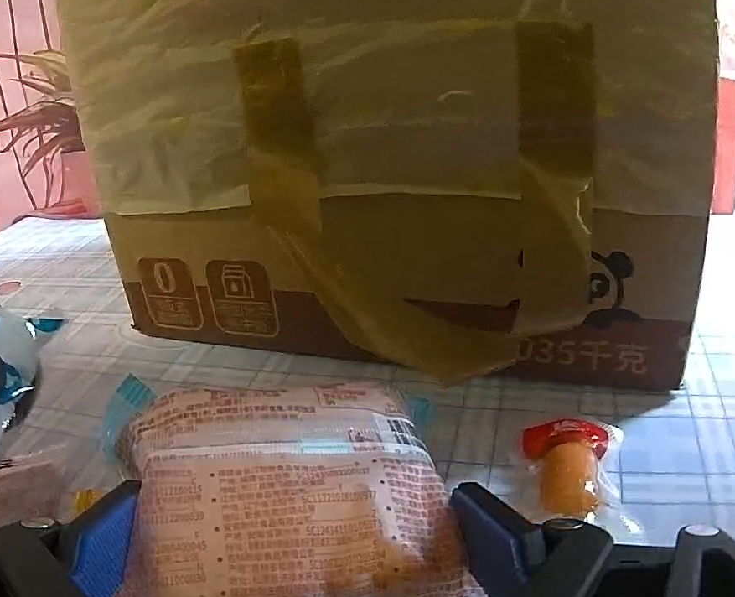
Work out whether the large pink printed snack packet at (296, 511) or the cardboard box at (388, 134) is the more distant one.
=> cardboard box
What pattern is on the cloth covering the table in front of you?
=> It has a plaid pattern of crossing lines.
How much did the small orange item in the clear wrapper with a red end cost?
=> I can't tell its price from the photo.
Need depth of point (429, 434) from the camera. In mm, please. Just the number.
=> 249
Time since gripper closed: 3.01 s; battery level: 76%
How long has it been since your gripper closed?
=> It has been 3.01 s since my gripper closed.
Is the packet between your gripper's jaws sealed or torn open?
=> It looks sealed, with no tear that I can see.
